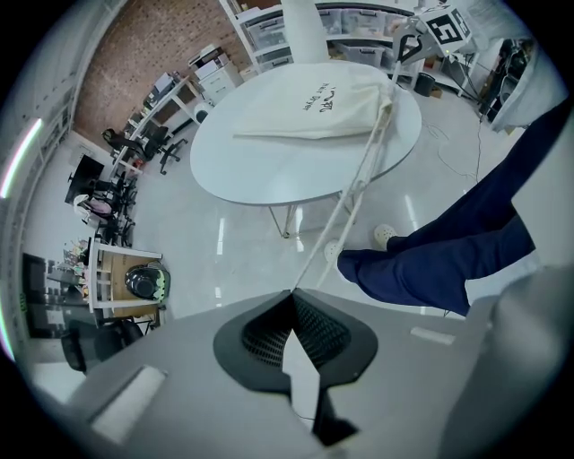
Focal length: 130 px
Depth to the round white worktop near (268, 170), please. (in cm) Maybe 16.2 cm.
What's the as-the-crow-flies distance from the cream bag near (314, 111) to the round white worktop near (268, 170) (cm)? Around 11.1 cm, point to point.
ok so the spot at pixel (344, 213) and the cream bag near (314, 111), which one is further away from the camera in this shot The spot at pixel (344, 213) is the more distant one.
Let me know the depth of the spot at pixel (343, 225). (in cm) That's 76.9 cm.
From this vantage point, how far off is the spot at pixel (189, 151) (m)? 1.535 m from the camera.
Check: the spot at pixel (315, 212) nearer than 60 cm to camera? no
